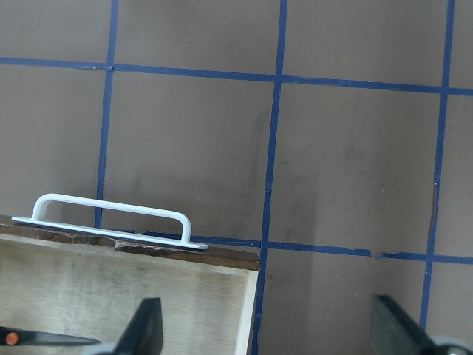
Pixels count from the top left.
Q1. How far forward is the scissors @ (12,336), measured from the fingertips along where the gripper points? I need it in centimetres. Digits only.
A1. 12.7

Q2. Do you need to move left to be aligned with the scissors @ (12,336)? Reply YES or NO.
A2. YES

